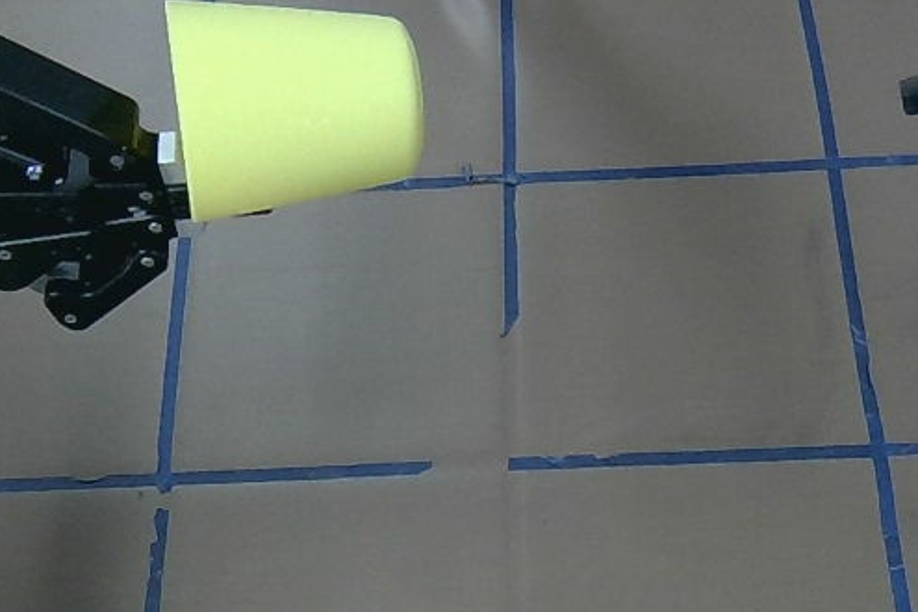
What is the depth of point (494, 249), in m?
0.953
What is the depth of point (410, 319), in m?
0.939
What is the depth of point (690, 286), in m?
0.938
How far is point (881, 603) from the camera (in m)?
0.830
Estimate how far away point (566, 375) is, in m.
0.907
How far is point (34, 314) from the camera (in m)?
0.955
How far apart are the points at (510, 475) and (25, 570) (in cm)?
33.3
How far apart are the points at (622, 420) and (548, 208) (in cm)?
18.5
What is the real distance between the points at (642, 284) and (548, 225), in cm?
8.5
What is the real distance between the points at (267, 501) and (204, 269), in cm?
20.1
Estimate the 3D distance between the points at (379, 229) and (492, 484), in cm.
22.8
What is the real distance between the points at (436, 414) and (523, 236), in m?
0.158
